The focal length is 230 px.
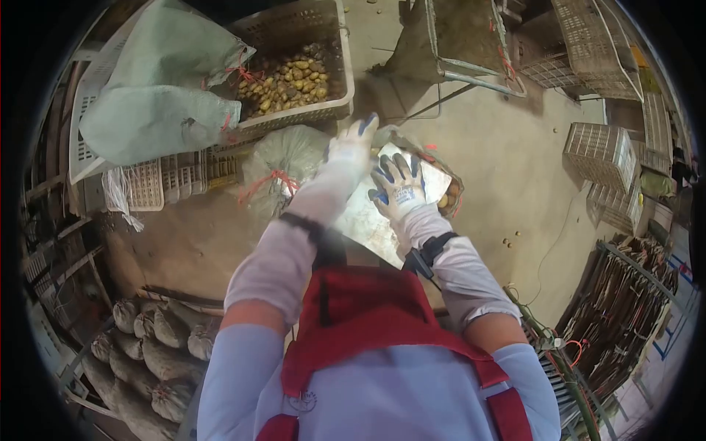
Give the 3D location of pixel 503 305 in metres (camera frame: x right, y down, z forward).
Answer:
(0.207, 0.107, 0.275)

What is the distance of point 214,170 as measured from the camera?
83.5cm

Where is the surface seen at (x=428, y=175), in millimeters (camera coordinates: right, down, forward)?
(149, -131, 486)

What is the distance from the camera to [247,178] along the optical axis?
475mm

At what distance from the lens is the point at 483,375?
169mm

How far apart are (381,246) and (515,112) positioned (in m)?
1.237

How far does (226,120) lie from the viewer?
0.962 feet

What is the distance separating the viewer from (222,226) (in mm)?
1157

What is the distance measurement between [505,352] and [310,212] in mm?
333

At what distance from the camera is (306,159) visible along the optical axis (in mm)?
473

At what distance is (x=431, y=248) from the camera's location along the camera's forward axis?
1.363ft

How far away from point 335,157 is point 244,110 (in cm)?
55.1

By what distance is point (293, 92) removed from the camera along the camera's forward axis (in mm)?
602

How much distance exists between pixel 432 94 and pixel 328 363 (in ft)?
3.900

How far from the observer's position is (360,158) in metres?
0.378

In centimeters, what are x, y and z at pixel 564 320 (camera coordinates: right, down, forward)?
(202.9, 87.1, 145.3)

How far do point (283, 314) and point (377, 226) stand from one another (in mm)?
311
